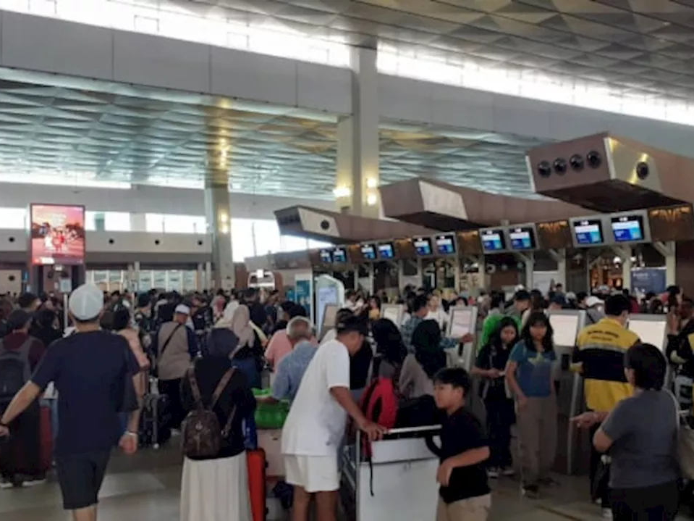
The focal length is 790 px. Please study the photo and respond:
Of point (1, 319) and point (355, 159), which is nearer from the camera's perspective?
point (1, 319)

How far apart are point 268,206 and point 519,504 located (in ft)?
122

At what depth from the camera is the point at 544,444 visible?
6636 millimetres

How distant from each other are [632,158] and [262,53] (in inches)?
398

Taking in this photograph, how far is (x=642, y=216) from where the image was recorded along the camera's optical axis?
497 inches

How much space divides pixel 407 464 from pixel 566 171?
26.1 feet

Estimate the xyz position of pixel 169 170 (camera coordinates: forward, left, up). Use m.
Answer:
(33.54, 7.42, 3.77)

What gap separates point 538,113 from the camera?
915 inches

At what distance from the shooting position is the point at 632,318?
6.81 m

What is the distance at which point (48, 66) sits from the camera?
15931 mm

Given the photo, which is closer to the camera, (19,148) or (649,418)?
(649,418)

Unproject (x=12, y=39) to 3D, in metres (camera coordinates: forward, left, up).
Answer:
(15.53, 6.43, 4.25)

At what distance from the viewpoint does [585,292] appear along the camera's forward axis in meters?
13.5

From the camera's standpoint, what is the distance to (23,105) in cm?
2109

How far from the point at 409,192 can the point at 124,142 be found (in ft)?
46.1

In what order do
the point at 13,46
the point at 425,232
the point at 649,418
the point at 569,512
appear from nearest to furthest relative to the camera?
the point at 649,418 < the point at 569,512 < the point at 13,46 < the point at 425,232

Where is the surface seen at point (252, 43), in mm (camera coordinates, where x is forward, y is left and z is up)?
(18717, 2224, 5108)

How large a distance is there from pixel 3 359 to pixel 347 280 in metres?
14.9

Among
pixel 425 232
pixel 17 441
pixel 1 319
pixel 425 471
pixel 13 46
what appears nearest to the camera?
pixel 425 471

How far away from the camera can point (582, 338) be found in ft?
19.8

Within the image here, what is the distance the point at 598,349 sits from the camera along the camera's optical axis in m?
5.87

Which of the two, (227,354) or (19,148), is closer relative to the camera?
(227,354)

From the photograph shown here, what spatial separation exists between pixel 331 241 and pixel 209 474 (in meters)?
16.0
